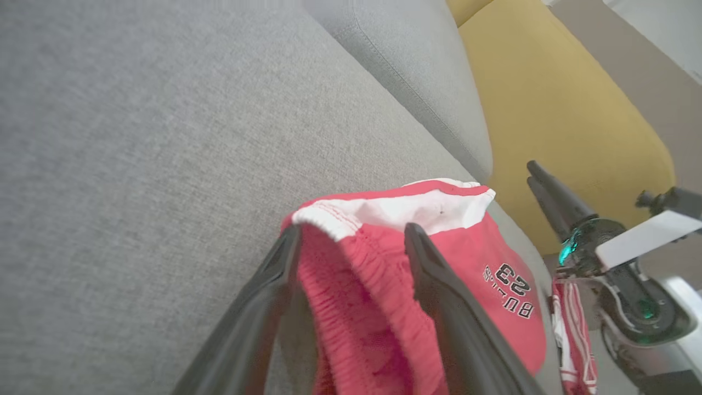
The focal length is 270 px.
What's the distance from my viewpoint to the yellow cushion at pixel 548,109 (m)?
0.741 m
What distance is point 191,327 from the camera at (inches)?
3.8 in
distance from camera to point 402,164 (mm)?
247 mm
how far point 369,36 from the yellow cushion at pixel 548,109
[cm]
59.8 cm
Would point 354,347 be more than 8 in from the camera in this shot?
no
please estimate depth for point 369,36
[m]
0.459 m
